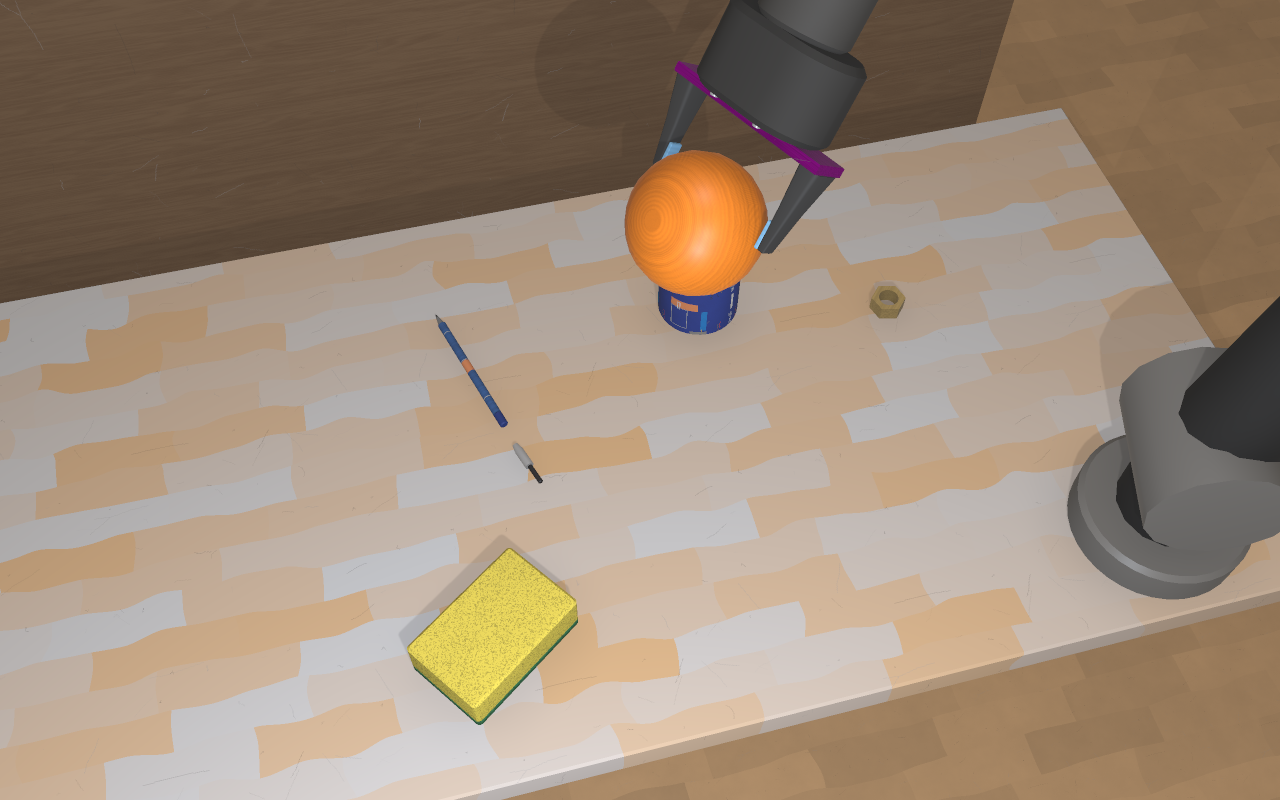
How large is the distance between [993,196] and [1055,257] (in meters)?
0.09

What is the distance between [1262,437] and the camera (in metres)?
0.79

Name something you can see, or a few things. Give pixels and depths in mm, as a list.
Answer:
- pen [472,373]: 1029 mm
- plug [526,461]: 982 mm

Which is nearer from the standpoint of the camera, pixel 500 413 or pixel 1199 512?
pixel 1199 512

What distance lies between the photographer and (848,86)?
24.82 inches

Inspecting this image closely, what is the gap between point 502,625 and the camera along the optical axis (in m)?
0.87

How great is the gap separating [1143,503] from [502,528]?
46.6 cm

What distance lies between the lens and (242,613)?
0.92 meters

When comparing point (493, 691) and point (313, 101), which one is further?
point (313, 101)

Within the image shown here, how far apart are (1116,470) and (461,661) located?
1.684ft

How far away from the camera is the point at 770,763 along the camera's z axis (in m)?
1.51

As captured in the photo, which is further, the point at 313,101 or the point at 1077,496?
the point at 313,101

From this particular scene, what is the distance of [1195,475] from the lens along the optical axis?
32.02 inches

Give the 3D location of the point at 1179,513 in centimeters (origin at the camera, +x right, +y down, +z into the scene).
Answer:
(36.6, 7.7, 84.0)

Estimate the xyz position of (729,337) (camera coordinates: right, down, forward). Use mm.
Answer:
(77, -54, 1061)

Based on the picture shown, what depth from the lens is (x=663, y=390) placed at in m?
1.03

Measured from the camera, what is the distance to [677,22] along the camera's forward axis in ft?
3.95

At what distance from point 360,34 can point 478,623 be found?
56.6 cm
